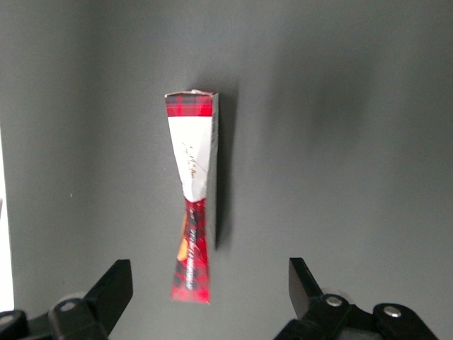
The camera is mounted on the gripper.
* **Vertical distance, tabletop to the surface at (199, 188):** 4in
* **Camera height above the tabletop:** 13in
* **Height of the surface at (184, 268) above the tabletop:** 4in
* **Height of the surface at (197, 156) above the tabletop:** 4in
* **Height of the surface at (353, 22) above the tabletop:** 0in
